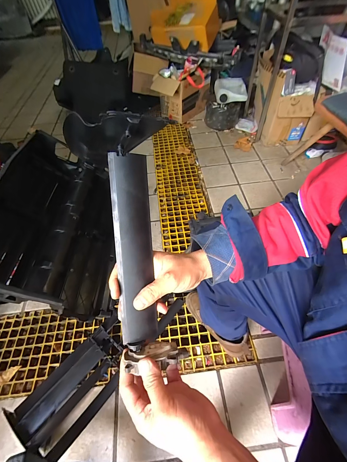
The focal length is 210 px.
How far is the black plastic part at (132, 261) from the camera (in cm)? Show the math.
Edges: (126, 154), (140, 344)
True size ≈ 28.3 cm
Apparent size = √((140 − 126)² + (344 − 154)²) = 191 px
Depth = focal length × true size ÷ apparent size = 210 × 28.3 ÷ 191 = 31.1 cm
